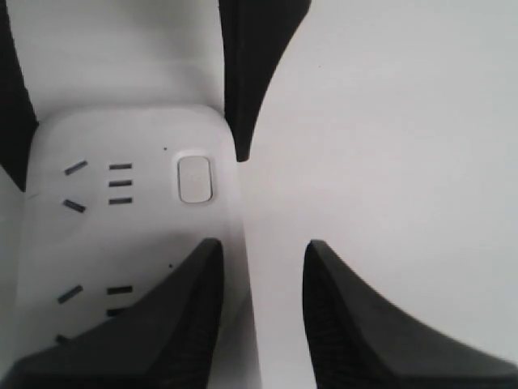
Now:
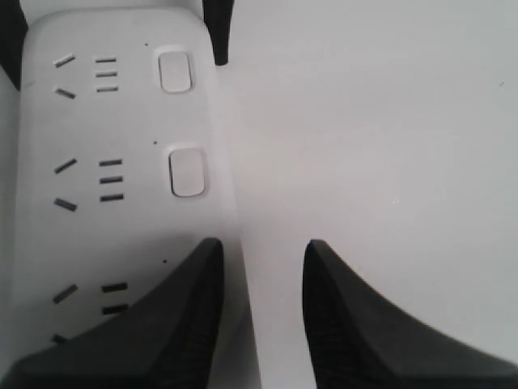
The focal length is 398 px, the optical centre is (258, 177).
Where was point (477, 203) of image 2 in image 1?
[495, 328]
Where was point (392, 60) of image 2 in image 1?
[408, 167]
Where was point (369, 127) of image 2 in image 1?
[385, 242]
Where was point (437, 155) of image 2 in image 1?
[455, 274]
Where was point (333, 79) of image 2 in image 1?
[348, 187]
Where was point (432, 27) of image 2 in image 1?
[448, 131]
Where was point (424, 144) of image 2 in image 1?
[441, 262]
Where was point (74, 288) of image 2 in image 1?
moved
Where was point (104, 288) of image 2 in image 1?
moved
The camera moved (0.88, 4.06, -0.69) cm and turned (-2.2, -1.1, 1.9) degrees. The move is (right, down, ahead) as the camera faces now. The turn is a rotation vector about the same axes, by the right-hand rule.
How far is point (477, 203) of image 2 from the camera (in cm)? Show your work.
In image 1: (495, 328)
Lens distortion: small
With the camera's turn undone = (495, 328) rotated by (2.2, 1.1, -1.9) degrees = (507, 304)
Shift in y = 304 - 203 = 101 px
Pixels from centre = 304 - 177 = 127 px
Depth = (focal length × move down - pixels from centre × move ahead) / shift = (398 × 4.06 - 127 × (-0.69)) / 101 = (1615.88 - (-87.63)) / 101 = 1703.51 / 101 = 16.9 cm
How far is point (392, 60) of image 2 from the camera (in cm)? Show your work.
In image 1: (408, 167)
Lens distortion: small
With the camera's turn undone = (408, 167) rotated by (2.2, 1.1, -1.9) degrees = (416, 146)
Shift in y = 146 - 60 = 86 px
Pixels from centre = 146 - 177 = -31 px
Depth = (focal length × move down - pixels from centre × move ahead) / shift = (398 × 4.06 - (-31) × (-0.69)) / 86 = (1615.88 - 21.39) / 86 = 1594.49 / 86 = 18.5 cm
